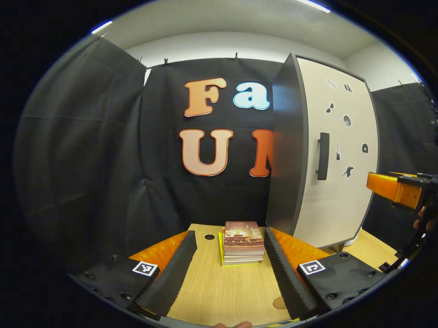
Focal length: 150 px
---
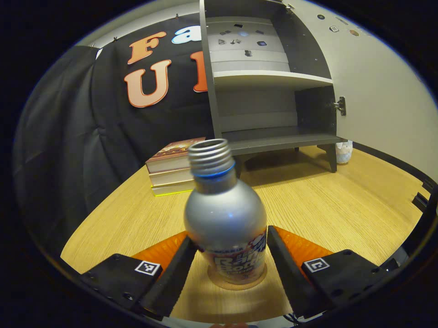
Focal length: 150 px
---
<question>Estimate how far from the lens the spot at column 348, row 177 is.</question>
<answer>~32.3 cm</answer>
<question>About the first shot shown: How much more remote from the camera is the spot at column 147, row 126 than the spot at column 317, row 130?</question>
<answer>~48.6 cm</answer>
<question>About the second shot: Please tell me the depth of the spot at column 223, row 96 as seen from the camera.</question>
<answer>~52.6 cm</answer>
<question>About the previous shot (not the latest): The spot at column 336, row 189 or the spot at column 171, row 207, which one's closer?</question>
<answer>the spot at column 336, row 189</answer>
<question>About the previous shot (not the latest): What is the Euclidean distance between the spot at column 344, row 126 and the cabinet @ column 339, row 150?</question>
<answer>~9.6 cm</answer>
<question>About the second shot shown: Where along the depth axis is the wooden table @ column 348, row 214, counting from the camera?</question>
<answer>~20.1 cm</answer>
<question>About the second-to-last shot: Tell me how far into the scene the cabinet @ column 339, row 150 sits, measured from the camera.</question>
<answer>~33.2 cm</answer>
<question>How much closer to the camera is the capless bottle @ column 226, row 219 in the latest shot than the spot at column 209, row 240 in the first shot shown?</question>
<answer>62.2 cm</answer>
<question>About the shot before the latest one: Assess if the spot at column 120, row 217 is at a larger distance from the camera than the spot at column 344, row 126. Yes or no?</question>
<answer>yes</answer>
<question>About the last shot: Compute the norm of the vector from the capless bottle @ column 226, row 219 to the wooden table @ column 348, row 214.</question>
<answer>~29.9 cm</answer>
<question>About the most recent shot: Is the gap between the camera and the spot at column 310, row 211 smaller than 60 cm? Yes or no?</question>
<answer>yes</answer>
